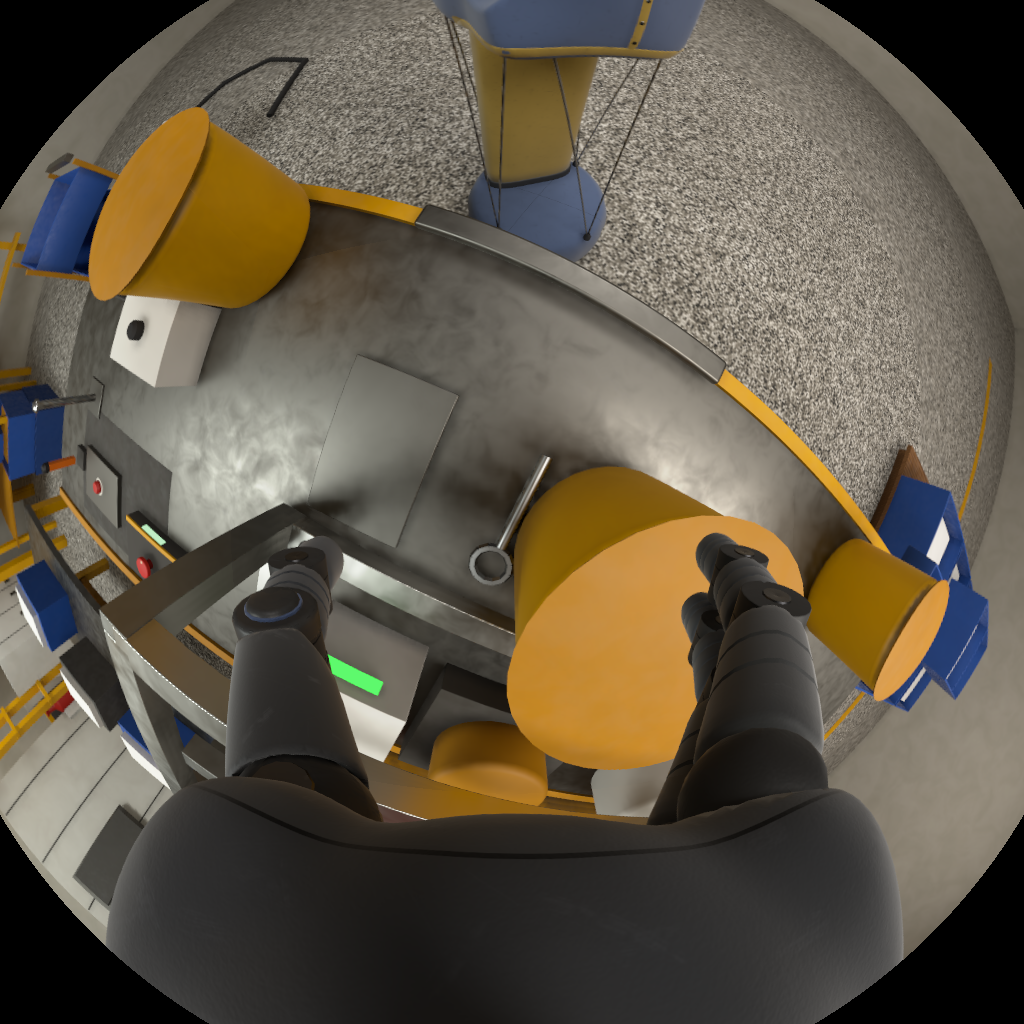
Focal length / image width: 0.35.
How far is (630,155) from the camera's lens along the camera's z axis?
103.2cm

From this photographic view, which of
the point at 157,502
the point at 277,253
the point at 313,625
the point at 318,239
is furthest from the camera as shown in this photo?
the point at 157,502

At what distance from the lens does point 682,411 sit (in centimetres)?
58.0

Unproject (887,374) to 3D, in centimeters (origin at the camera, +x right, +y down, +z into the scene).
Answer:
(244.8, -89.6, 127.8)

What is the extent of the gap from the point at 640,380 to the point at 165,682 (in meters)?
0.785

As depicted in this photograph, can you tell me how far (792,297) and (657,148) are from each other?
3.359 ft

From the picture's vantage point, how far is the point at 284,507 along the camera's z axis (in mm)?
609

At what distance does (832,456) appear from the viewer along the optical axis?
1445mm

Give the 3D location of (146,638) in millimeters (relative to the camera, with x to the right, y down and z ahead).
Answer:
(-393, 136, 223)

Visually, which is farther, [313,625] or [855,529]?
[855,529]

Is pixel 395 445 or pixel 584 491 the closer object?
pixel 584 491

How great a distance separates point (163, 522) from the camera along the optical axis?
63.3 cm

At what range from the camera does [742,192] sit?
3.433 feet

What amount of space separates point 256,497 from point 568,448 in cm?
63.7

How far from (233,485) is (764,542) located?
2.989ft

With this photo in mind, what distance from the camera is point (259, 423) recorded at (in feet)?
1.894

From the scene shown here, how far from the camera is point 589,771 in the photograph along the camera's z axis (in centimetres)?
85.4

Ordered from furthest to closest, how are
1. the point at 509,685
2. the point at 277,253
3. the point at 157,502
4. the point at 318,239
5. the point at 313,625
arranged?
the point at 157,502, the point at 318,239, the point at 277,253, the point at 509,685, the point at 313,625

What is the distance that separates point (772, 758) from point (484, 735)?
73.4 cm

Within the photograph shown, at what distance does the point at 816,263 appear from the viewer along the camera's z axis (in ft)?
3.705

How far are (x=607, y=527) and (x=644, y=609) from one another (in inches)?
3.52

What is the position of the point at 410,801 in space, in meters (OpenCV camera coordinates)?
(-0.099, 0.284, 0.261)

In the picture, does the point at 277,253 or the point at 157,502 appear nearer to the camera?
the point at 277,253
